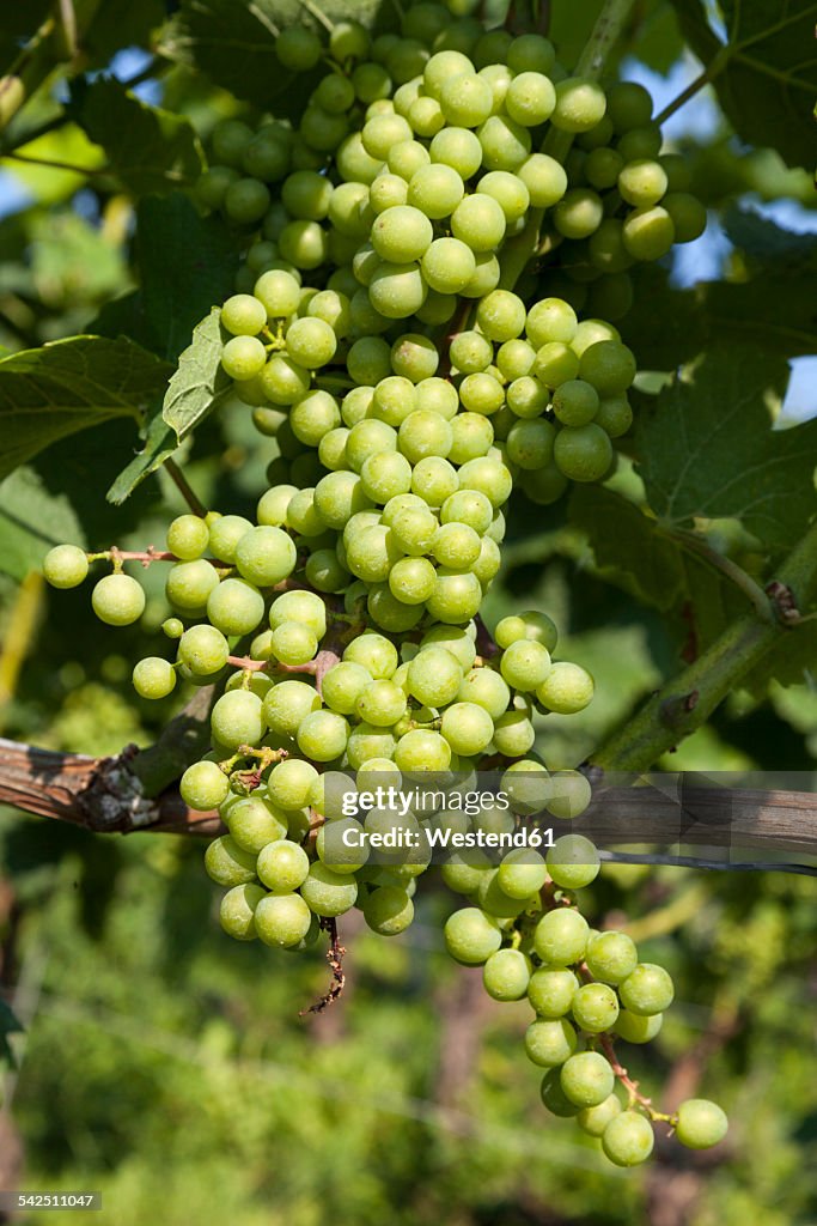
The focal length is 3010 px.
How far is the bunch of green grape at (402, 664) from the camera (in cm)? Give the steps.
Edges: (533, 36), (569, 1118)
Real size ≈ 25.3 cm
Apparent size = √((569 − 533)² + (1118 − 36)²) = 1083 px
Distance from the camera = focal length × real size ÷ apparent size = 3010 × 25.3 ÷ 1083 = 70.3 cm
